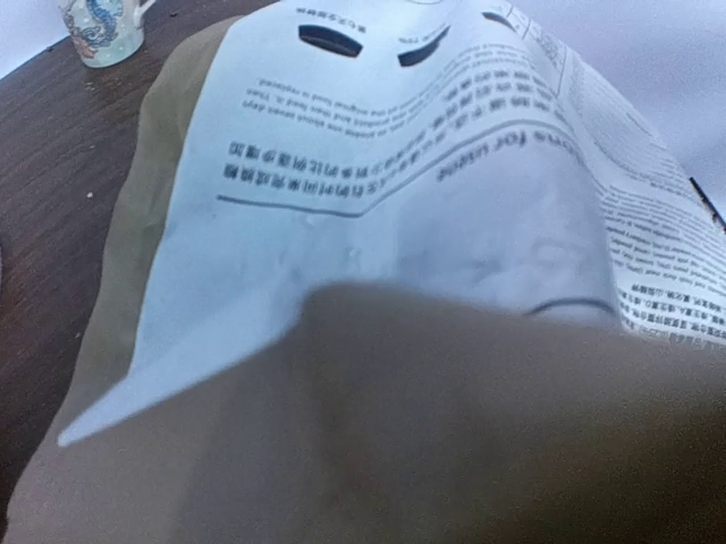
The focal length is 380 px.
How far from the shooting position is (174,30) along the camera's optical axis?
0.323 m

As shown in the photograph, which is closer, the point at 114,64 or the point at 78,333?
the point at 78,333

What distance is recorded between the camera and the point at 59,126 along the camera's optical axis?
0.256 m

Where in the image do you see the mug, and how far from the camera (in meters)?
[102,30], 0.248 meters

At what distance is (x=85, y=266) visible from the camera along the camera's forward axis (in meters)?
0.220

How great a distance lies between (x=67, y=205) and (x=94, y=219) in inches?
1.39

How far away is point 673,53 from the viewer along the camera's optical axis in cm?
31.2

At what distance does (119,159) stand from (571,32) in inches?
21.83

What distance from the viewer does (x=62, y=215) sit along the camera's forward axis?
229 mm

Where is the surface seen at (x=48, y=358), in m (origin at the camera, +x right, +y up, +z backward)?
(-0.222, -0.051, -0.192)

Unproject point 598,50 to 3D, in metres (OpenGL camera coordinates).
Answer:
(0.303, 0.313, -0.386)

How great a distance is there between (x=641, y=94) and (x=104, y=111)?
2.020ft

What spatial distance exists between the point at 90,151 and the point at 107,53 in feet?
0.415

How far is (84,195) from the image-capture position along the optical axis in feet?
0.781

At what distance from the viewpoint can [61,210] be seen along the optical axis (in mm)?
230

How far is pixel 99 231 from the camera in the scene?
0.231 metres

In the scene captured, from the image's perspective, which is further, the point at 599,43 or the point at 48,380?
the point at 599,43
